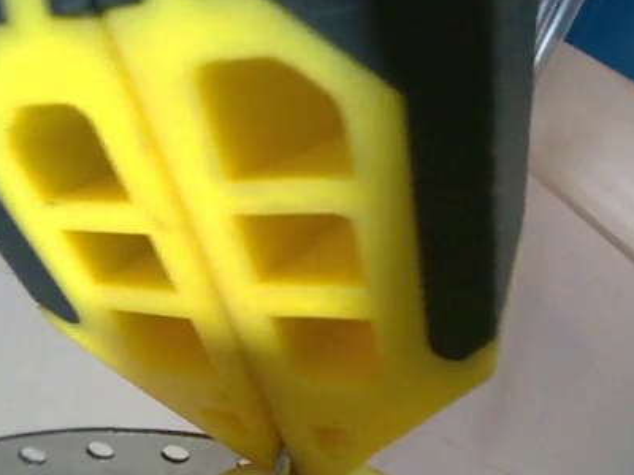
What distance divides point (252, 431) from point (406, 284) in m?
0.033

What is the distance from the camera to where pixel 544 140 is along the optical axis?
2.442ft

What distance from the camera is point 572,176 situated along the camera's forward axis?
2.334 feet

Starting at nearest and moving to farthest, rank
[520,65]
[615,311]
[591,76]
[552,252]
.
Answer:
[520,65], [615,311], [552,252], [591,76]

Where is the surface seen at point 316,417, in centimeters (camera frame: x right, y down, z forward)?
(0.0, 1.9, 6.3)

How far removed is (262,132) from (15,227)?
26 millimetres

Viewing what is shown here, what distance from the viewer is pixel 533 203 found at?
65.7 cm

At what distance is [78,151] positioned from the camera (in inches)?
2.03

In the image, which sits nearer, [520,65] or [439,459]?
[520,65]

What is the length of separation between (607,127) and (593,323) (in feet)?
0.887

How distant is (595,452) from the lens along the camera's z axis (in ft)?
1.233

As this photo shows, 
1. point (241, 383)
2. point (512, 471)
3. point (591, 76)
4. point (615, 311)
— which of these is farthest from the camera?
point (591, 76)

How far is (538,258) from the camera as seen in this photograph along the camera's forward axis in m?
0.560

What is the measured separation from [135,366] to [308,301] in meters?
0.026

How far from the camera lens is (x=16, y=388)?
0.963 feet

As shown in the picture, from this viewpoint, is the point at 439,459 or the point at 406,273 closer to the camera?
the point at 406,273

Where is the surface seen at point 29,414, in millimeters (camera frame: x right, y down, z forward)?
(-136, 84, 284)

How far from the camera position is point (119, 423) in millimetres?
295

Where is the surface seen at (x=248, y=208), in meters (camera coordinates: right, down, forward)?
(-0.005, -0.002, 0.047)

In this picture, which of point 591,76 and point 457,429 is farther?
point 591,76

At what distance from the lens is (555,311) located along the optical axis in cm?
49.4

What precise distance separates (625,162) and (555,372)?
0.324 metres

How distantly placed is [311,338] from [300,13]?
0.105 ft
